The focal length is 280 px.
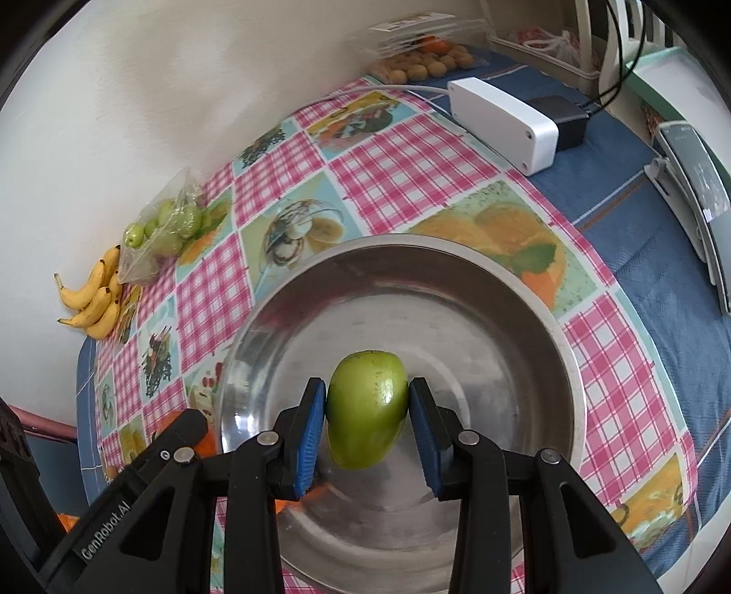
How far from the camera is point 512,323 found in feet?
0.461

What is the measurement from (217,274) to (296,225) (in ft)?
0.363

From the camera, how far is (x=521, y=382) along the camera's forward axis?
140mm

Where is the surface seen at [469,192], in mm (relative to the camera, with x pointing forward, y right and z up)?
(197, 84, 97)

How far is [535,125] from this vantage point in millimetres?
140

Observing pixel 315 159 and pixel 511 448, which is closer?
pixel 511 448

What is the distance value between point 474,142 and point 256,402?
296mm

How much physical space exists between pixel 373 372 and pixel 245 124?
44.8 cm

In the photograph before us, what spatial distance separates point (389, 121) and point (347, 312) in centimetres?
22.2

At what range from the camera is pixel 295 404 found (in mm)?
196

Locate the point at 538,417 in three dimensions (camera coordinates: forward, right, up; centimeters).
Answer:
(12.7, 9.7, -5.8)

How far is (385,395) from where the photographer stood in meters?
0.108

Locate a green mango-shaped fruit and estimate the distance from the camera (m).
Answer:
[367, 415], 0.106 m

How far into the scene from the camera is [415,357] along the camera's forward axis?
0.577 feet

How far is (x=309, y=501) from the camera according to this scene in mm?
168

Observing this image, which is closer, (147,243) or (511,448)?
(511,448)

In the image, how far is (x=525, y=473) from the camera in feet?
0.208
